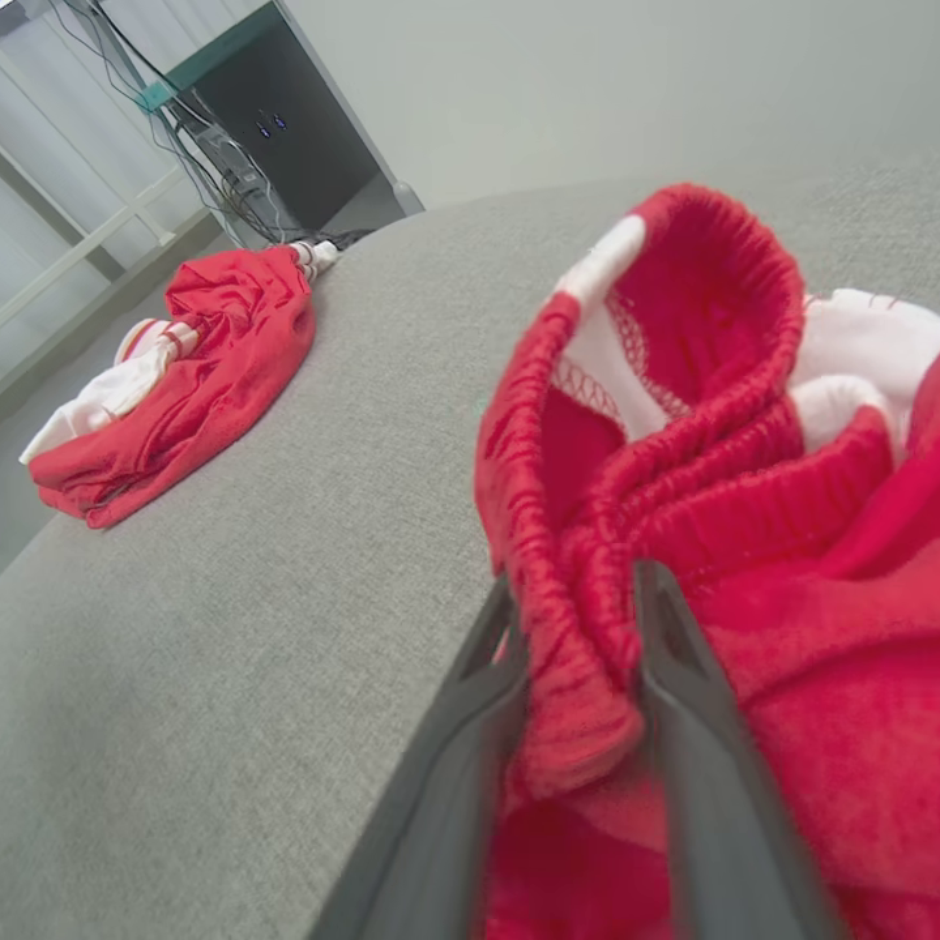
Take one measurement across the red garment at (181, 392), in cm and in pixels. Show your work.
Real size ≈ 20.3 cm
Edges: (84, 518), (292, 250)
Size in the image = sqrt((292 - 84)^2 + (518 - 250)^2) = 339 px
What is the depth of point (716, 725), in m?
0.07
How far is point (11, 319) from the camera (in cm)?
214.0
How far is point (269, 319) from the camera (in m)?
0.34
